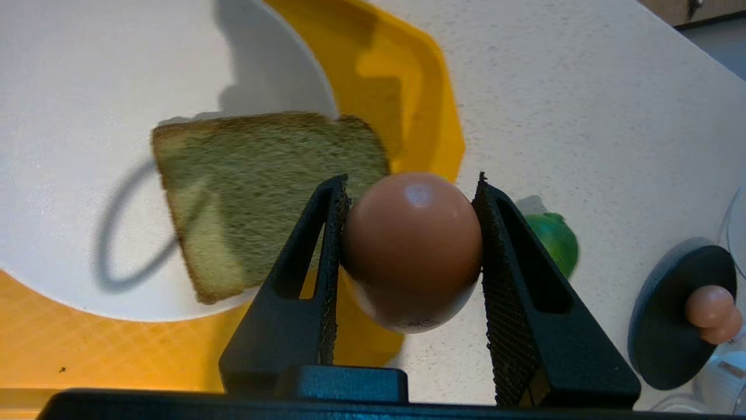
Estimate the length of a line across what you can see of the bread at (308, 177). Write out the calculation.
Real size ≈ 13.1 cm
Edges: (171, 217), (386, 155)
Apparent size = √((386 − 171)² + (217 − 155)²) = 224 px
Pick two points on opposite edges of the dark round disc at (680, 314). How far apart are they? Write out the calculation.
Real size ≈ 19.0 cm
Edges: (652, 385), (709, 245)
Apparent size = √((709 − 652)² + (385 − 245)²) = 151 px
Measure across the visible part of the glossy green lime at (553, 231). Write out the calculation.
Real size ≈ 5.2 cm
Edges: (541, 213), (576, 265)
Apparent size = √((576 − 541)² + (265 − 213)²) = 63 px
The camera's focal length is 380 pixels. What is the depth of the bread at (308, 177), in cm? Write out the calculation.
Distance = focal length × real size ÷ apparent size = 380 × 13.1 ÷ 224 = 22.2 cm
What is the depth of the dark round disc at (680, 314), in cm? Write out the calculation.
Distance = focal length × real size ÷ apparent size = 380 × 19.0 ÷ 151 = 47.8 cm
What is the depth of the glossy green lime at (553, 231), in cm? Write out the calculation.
Distance = focal length × real size ÷ apparent size = 380 × 5.2 ÷ 63 = 31.4 cm
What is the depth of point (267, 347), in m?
0.070
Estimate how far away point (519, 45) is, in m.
0.313
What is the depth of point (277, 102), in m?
0.230
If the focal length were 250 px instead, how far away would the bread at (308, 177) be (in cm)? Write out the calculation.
Distance = focal length × real size ÷ apparent size = 250 × 13.1 ÷ 224 = 14.6 cm
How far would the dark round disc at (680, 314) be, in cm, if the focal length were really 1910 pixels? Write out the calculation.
Distance = focal length × real size ÷ apparent size = 1910 × 19.0 ÷ 151 = 240.3 cm
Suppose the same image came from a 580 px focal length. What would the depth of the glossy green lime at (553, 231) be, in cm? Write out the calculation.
Distance = focal length × real size ÷ apparent size = 580 × 5.2 ÷ 63 = 47.9 cm
